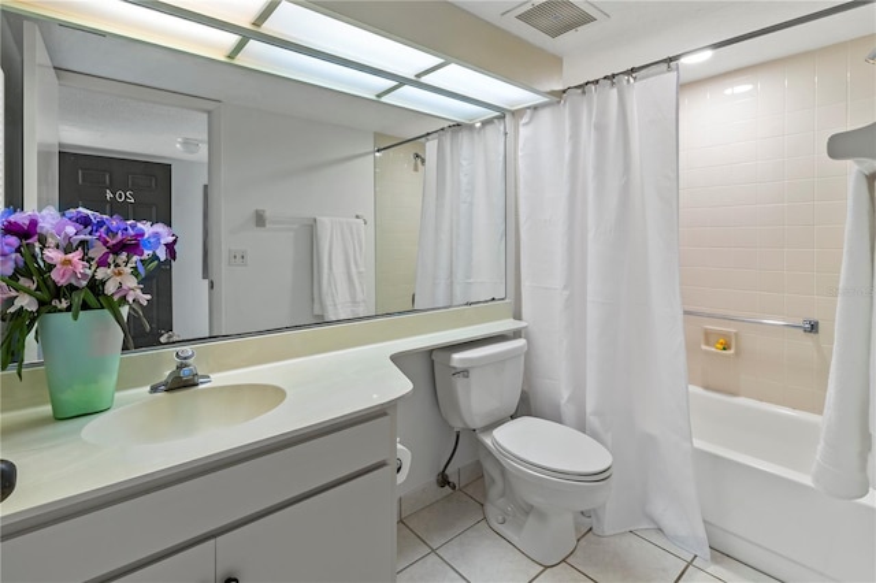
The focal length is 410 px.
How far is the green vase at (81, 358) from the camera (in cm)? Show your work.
Opposite edges: (81, 311), (81, 416)
Real size ≈ 24.9 cm
Size in the image = 416 - 311 = 105 px
Distance from the camera = focal length * real size / size in the image = 410 * 24.9 / 105 = 97.2 cm
